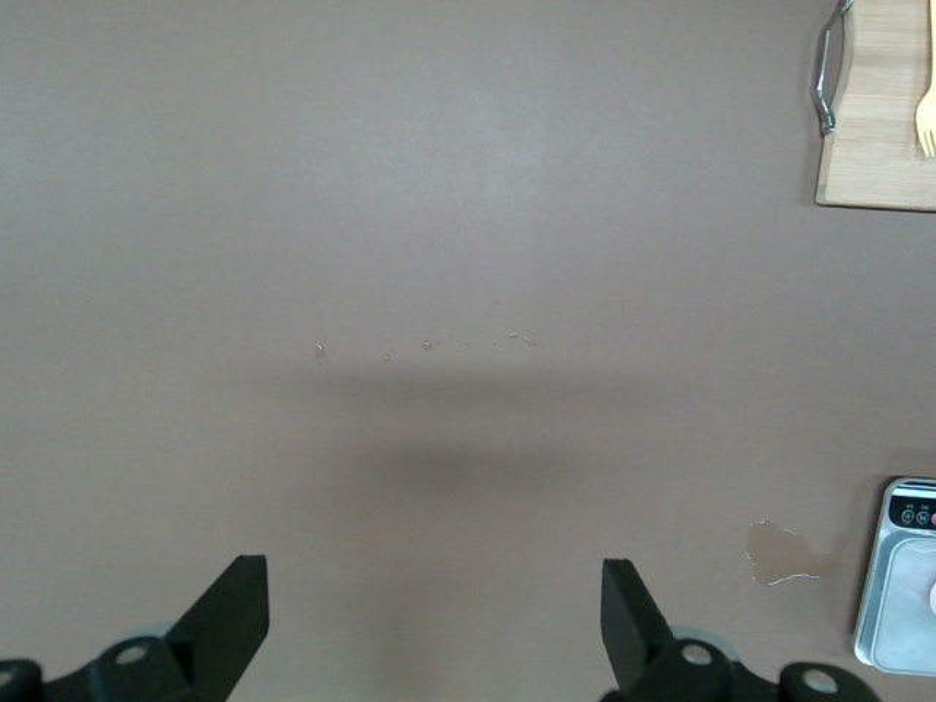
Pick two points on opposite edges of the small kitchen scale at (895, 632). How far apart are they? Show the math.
Physical size ≈ 19.3 cm
Opposite edges: (895, 481), (895, 672)
Size in pixels = 672 - 481 = 191 px
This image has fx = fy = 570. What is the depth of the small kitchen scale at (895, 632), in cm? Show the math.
Distance = focal length · physical size / size in pixels = 570 · 19.3 / 191 = 57.6 cm
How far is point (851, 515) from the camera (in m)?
0.567
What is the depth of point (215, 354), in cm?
54.7
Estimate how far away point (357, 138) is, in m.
0.509
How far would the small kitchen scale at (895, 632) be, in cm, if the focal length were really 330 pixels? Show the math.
Distance = focal length · physical size / size in pixels = 330 · 19.3 / 191 = 33.3 cm
